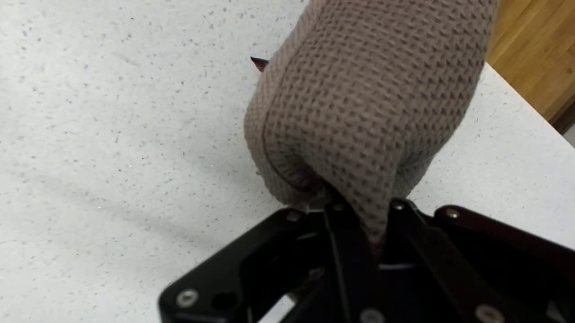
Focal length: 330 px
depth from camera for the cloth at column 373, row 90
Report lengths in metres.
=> Roughly 0.119m.
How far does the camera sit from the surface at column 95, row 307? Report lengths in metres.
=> Roughly 0.317m.
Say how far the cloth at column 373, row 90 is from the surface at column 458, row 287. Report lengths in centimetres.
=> Roughly 6.9cm.
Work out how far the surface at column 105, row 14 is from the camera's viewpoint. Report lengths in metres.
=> Roughly 0.219m.
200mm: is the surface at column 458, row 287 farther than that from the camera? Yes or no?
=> No.
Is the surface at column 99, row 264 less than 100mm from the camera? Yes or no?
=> No.
